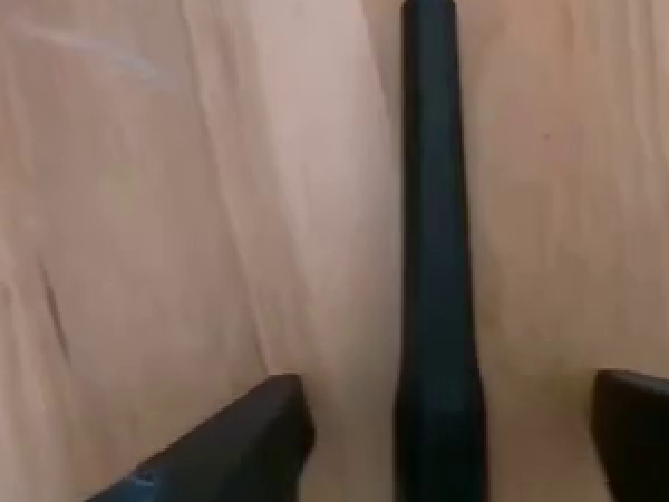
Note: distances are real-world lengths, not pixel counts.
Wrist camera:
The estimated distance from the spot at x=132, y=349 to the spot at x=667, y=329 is three inches.
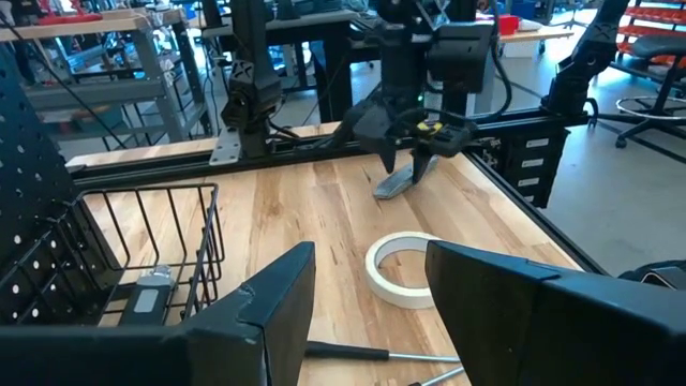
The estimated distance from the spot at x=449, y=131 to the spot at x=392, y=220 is five inches.
